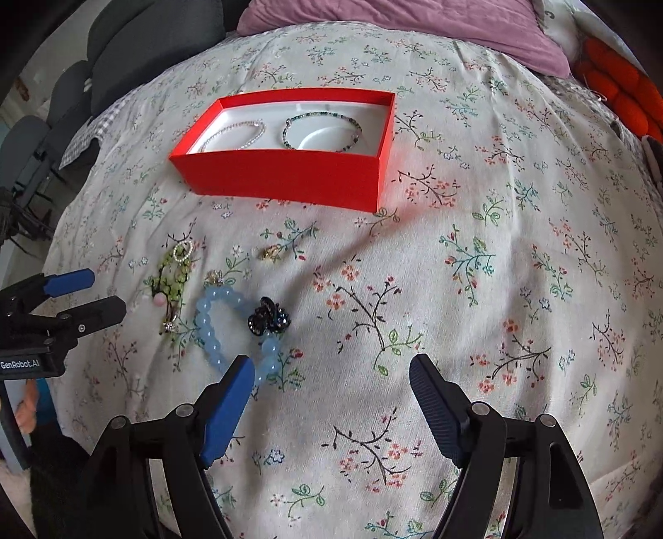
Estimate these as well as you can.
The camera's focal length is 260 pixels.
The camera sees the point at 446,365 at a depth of 5.6 inches.
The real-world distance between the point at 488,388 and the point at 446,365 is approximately 1.3 inches.
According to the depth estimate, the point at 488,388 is 5.1 inches from the camera.
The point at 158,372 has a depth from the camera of 6.2 inches.
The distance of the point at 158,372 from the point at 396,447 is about 7.0 inches.
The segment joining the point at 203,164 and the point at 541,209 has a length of 11.7 inches.
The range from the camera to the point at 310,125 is 7.1 inches.
